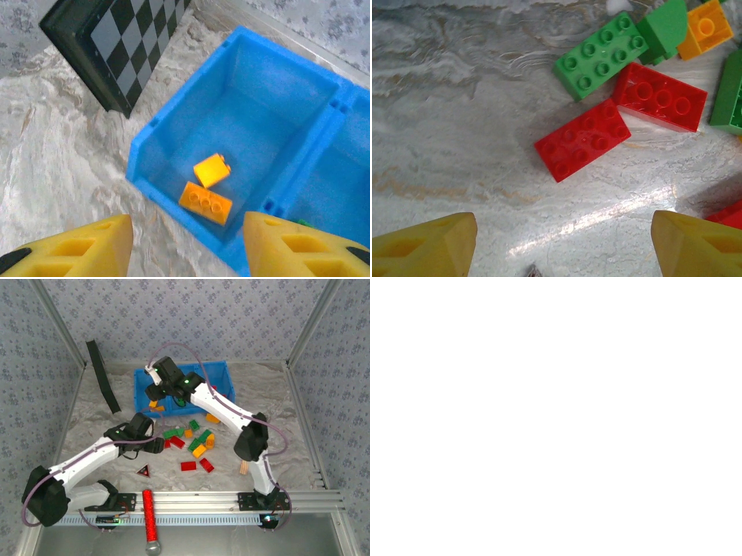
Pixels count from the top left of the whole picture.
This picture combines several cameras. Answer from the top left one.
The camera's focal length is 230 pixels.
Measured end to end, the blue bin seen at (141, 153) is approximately 24 centimetres.
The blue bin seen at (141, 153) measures 15 centimetres across.
